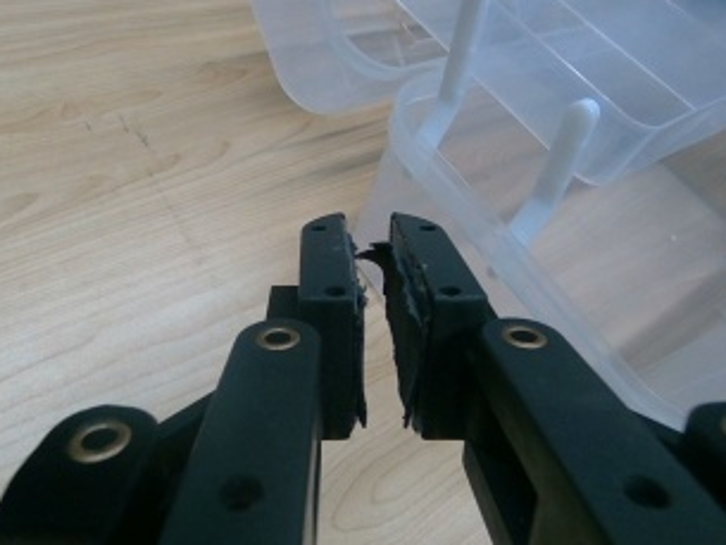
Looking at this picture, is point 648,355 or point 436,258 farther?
point 648,355

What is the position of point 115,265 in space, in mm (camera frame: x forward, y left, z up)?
(261, 129, 4)

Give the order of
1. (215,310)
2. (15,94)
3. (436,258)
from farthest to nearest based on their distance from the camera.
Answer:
(15,94) → (215,310) → (436,258)

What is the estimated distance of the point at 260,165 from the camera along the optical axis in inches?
12.82

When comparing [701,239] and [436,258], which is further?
[701,239]

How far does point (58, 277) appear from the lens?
24.9cm

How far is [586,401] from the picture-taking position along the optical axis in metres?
0.06

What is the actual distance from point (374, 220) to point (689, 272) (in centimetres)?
24.8

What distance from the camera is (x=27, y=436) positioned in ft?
0.69

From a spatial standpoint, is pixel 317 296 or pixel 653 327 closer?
pixel 317 296

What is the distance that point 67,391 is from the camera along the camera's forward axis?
0.731ft

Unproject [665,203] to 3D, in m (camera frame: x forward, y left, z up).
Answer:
(0.419, -0.237, 0.054)

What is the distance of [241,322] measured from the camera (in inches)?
10.41

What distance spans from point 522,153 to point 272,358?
14.70 inches

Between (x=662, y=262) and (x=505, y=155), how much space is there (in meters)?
0.13

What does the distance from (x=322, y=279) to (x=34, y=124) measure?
0.965 feet

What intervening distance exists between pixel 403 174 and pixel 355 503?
0.15m

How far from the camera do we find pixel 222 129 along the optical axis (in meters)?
0.33

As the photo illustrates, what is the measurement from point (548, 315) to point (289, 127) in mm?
229

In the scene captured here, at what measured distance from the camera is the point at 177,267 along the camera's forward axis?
0.27 meters

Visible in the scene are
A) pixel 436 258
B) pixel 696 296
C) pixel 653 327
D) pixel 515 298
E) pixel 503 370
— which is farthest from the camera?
pixel 696 296

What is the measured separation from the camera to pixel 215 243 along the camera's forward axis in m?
0.28

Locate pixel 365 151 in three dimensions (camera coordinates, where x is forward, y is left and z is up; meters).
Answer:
(0.359, -0.001, 0.084)
